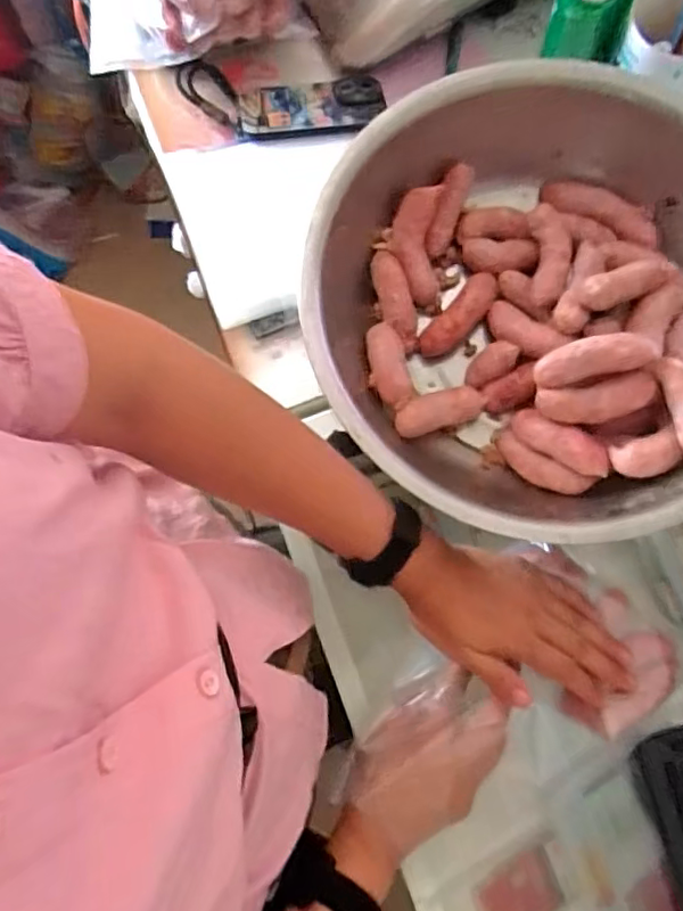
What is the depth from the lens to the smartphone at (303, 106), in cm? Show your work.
Edge pixels: (236, 122), (386, 100)
Actual span across the view: about 16.2 cm
Span in the image = sqrt((386 - 236)^2 + (122 - 100)^2) = 152 px
Focal length: about 640 px
Distance = focal length * actual span / span in the image = 640 * 16.2 / 152 = 68.2 cm
